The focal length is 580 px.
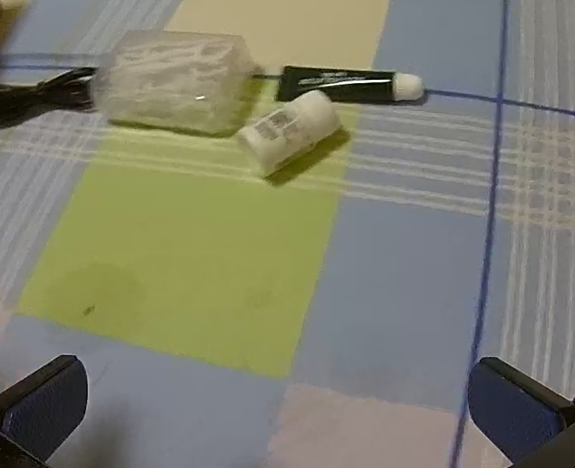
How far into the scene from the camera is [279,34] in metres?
0.362

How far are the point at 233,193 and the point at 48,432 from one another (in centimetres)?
20.9

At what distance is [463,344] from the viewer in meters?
0.245

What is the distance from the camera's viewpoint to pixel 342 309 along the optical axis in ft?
0.858

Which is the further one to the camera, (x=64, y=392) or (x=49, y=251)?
(x=49, y=251)

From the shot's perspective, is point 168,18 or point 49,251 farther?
point 168,18

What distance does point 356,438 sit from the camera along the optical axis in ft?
0.755

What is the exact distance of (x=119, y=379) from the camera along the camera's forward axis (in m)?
0.257

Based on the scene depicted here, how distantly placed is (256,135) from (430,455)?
0.171 m

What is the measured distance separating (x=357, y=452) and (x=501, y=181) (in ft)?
0.504

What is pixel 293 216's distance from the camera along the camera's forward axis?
0.957ft

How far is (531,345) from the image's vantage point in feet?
0.783

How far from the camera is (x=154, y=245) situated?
0.964ft

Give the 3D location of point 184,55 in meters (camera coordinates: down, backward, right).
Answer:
(-0.106, -0.331, -0.061)

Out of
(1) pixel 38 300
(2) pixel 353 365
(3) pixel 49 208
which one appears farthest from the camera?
(3) pixel 49 208

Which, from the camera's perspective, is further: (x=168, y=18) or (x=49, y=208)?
(x=168, y=18)

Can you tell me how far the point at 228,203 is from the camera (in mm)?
301

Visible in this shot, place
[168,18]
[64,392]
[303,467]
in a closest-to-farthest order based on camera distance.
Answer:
[64,392], [303,467], [168,18]

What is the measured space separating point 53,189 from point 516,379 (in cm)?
28.5

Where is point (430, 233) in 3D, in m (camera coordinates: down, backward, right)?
(0.000, -0.276, 0.069)

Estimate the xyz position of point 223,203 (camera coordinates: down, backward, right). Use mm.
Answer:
(-16, -301, -33)

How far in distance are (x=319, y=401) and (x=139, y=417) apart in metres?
0.080

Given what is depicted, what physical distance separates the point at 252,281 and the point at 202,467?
0.090m
